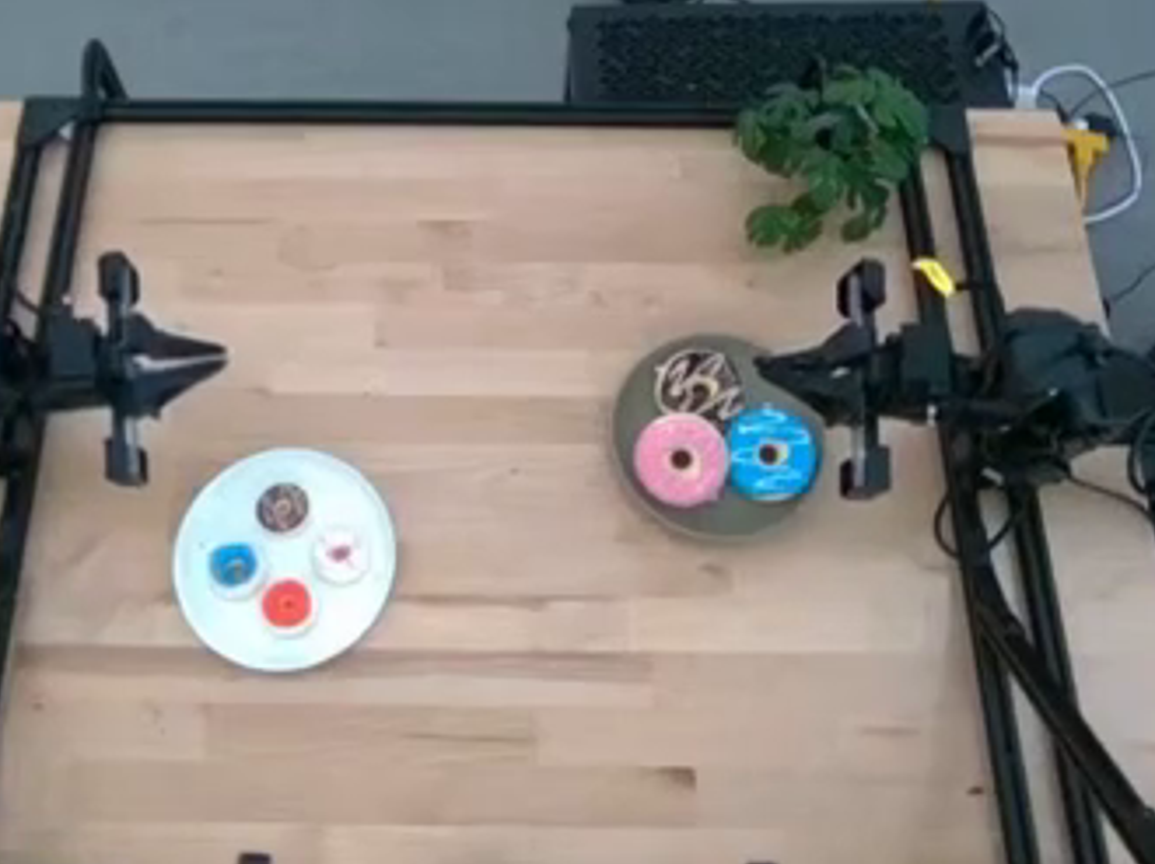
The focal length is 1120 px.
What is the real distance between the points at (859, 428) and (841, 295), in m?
0.12
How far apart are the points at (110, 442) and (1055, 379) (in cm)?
68.2
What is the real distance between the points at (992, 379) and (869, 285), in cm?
11.2
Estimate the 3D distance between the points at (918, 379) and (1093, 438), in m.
0.18
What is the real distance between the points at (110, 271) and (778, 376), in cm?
52.7
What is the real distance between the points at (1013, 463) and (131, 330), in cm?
71.9
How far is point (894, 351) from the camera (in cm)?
85.4
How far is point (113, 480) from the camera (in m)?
0.83
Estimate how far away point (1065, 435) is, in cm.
83.5
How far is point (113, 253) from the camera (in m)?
0.88
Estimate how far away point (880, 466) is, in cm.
82.2
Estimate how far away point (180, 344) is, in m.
0.88
